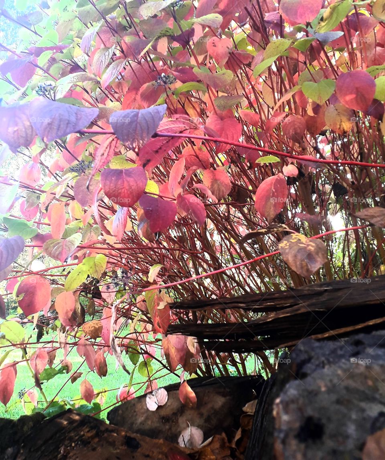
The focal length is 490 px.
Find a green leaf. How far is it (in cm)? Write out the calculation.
Location: (19, 228)
Endpoints: (3, 220), (35, 235)
Apparent size = sqrt((35 - 3)^2 + (235 - 220)^2) = 35 px
Actual size ≈ 5.5 cm
Depth = focal length * actual size / apparent size = 490 * 5.5 / 35 = 77.0 cm
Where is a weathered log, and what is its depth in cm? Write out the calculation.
Location: (205, 414)
Endpoints: (111, 422), (258, 393)
Apparent size = sqrt((258 - 111)^2 + (422 - 393)^2) = 150 px
Actual size ≈ 29.5 cm
Depth = focal length * actual size / apparent size = 490 * 29.5 / 150 = 96.4 cm
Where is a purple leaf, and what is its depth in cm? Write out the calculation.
Location: (59, 118)
Endpoints: (31, 118), (94, 118)
Apparent size = 94 - 31 = 63 px
Actual size ≈ 6.4 cm
Depth = focal length * actual size / apparent size = 490 * 6.4 / 63 = 49.8 cm
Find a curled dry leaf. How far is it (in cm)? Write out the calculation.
Location: (303, 254)
Endpoints: (279, 242), (323, 263)
Apparent size = sqrt((323 - 279)^2 + (263 - 242)^2) = 49 px
Actual size ≈ 6.0 cm
Depth = focal length * actual size / apparent size = 490 * 6.0 / 49 = 60.0 cm
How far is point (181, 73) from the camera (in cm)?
76.8
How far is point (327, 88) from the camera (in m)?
0.64
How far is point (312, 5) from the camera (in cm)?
63.3
